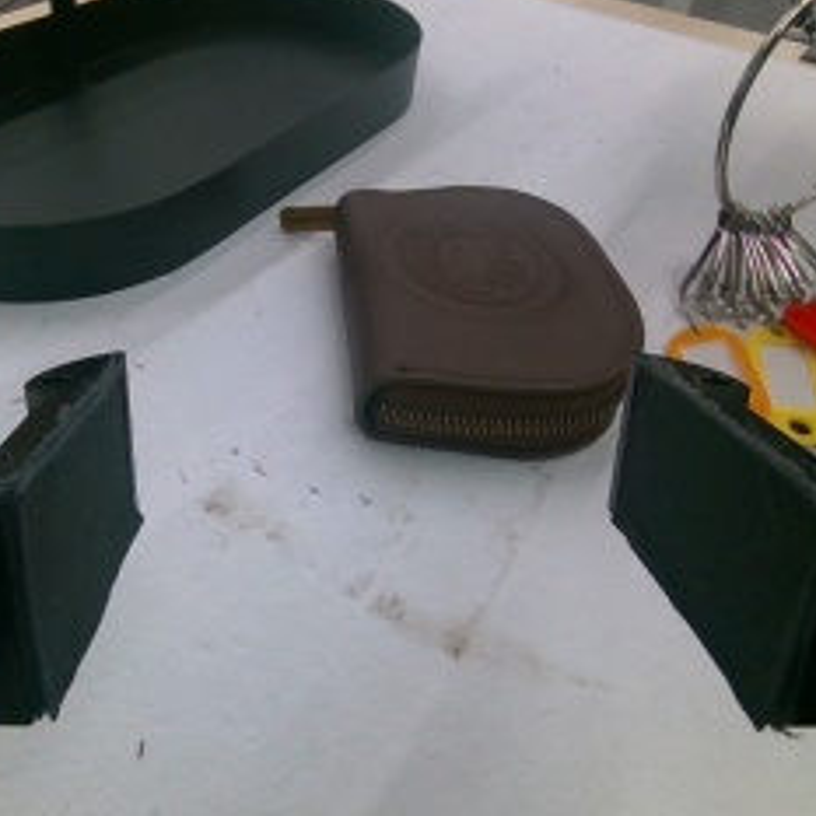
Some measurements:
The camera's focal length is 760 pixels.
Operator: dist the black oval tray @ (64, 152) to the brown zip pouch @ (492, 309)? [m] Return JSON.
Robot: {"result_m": 0.205}
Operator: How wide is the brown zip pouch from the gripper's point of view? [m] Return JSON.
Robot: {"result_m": 0.085}
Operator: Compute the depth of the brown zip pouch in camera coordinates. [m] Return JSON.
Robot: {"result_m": 0.222}
